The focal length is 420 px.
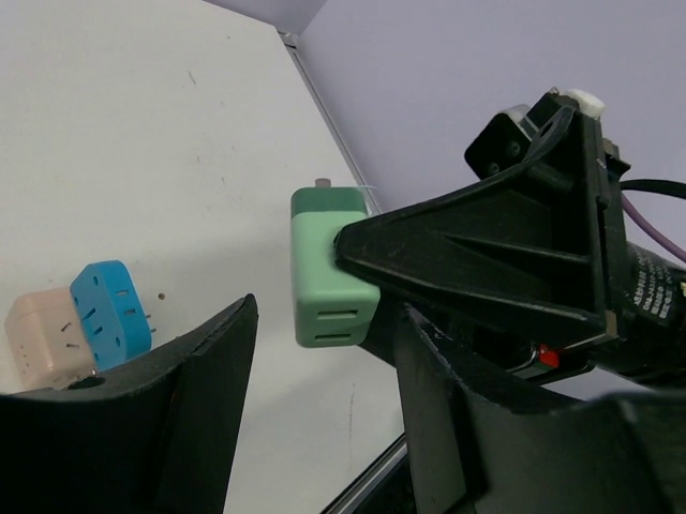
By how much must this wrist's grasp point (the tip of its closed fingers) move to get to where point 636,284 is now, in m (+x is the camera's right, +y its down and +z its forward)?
(0.120, -0.008, 0.012)

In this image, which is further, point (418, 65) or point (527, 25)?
point (418, 65)

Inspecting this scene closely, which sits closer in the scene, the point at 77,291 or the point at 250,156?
the point at 77,291

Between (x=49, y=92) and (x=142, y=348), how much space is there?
1.018 feet

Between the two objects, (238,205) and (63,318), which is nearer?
(63,318)

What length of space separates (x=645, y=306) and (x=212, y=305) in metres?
0.360

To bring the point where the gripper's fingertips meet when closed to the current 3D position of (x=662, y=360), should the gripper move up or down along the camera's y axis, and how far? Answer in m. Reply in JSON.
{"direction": "down", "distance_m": 0.023}

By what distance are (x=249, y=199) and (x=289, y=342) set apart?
0.604 feet

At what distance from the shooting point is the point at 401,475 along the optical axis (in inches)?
18.64

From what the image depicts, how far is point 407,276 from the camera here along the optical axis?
124 millimetres

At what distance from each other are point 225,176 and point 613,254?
0.449 metres

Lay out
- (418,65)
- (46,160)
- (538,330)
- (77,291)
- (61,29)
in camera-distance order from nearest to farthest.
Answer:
(538,330) → (77,291) → (46,160) → (61,29) → (418,65)

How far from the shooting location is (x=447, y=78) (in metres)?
0.665

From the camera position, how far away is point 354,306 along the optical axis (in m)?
0.129

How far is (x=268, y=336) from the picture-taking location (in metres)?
0.451

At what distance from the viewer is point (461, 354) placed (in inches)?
3.75

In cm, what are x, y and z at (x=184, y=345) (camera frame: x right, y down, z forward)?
(-3.7, 2.0, 9.8)

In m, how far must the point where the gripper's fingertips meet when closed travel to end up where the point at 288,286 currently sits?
0.358

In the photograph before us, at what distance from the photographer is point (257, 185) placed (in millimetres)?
543

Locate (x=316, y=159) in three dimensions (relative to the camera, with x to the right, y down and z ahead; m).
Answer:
(-0.039, -0.159, 0.664)

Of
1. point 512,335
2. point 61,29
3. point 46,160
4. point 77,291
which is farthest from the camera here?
point 61,29

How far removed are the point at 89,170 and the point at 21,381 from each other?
0.202 metres

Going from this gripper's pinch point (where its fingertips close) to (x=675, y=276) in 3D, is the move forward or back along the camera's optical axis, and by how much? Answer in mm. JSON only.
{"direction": "forward", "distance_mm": 19}

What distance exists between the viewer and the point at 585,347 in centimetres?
14.0

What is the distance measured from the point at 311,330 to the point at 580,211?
101 millimetres

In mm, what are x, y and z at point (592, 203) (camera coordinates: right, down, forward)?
(86, -19, 142)

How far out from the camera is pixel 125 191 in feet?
1.350
